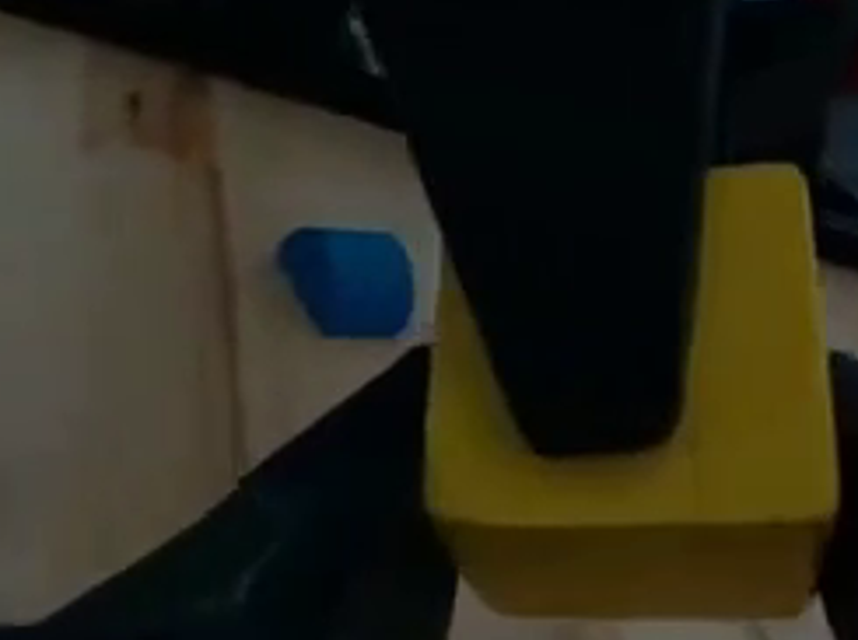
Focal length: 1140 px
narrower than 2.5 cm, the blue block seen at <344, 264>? no
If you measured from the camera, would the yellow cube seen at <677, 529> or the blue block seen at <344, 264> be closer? the yellow cube
